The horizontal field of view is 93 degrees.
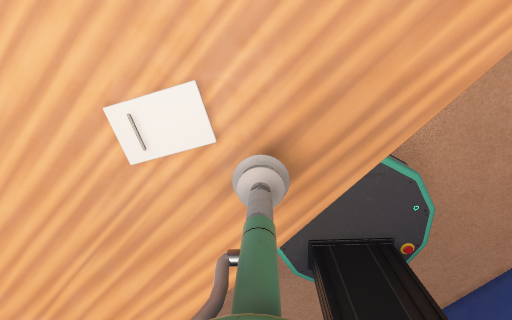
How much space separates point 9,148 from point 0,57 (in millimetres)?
80

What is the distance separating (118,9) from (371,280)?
0.811 m

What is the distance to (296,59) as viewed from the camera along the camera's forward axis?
0.630 feet

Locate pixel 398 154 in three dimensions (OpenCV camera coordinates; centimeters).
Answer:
(58.3, -2.2, 99.5)

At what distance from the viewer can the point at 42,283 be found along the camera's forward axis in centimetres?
28.4

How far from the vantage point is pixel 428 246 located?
115.7 centimetres

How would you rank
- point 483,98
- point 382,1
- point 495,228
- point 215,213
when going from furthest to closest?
1. point 495,228
2. point 483,98
3. point 215,213
4. point 382,1

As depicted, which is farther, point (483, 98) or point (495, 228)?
point (495, 228)

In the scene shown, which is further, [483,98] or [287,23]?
[483,98]

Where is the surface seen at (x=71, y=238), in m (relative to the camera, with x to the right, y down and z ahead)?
(-0.197, 0.084, 0.259)

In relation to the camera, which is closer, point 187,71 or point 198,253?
point 187,71

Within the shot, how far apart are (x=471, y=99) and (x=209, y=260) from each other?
3.693 ft

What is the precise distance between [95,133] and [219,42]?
13.6 centimetres

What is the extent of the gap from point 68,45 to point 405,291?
854mm

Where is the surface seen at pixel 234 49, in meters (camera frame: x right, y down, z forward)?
(-0.017, -0.086, 0.190)

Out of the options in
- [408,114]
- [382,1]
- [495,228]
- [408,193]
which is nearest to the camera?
[382,1]

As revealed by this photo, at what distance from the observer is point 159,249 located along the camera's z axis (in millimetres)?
262

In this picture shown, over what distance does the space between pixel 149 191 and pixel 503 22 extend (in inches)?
12.64

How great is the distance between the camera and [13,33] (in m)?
0.189

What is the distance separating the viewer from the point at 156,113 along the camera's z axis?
8.13 inches

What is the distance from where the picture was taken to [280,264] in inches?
47.79

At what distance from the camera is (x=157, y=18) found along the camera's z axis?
0.184 metres

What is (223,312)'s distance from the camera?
134.4 centimetres
